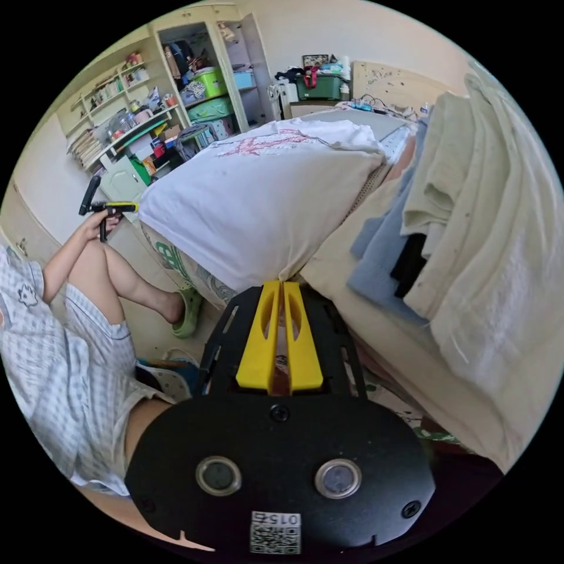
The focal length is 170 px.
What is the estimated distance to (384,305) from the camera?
0.146 m

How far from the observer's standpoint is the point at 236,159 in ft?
1.534

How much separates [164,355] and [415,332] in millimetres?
1371

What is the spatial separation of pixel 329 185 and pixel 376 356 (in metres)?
0.335

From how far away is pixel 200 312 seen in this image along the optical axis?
3.586 ft

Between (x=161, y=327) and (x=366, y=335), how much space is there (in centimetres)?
146.4

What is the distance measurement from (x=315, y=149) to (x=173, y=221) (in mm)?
514

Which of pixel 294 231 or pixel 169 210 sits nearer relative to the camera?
pixel 294 231

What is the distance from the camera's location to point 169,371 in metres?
0.581

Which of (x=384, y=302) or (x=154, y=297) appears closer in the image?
(x=384, y=302)

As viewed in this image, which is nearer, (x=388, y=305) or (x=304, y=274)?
(x=388, y=305)

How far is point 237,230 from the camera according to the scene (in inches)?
12.21

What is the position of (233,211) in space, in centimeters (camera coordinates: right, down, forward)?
(-10.8, -16.3, 32.8)

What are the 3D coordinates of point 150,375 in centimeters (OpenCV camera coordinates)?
(-52.5, 34.6, 46.8)

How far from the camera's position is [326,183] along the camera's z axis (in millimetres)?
320

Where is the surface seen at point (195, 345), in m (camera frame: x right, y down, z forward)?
(-0.593, 0.396, 0.989)

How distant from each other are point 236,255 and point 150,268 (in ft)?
5.811

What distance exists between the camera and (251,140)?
57.0 cm

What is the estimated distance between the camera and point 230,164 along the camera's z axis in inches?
17.79

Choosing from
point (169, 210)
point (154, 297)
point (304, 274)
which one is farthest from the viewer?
point (154, 297)

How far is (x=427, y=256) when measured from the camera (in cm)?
10.3

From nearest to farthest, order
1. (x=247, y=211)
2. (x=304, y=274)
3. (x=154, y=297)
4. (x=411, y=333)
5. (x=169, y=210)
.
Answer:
(x=411, y=333) → (x=304, y=274) → (x=247, y=211) → (x=169, y=210) → (x=154, y=297)

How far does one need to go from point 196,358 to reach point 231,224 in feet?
3.215
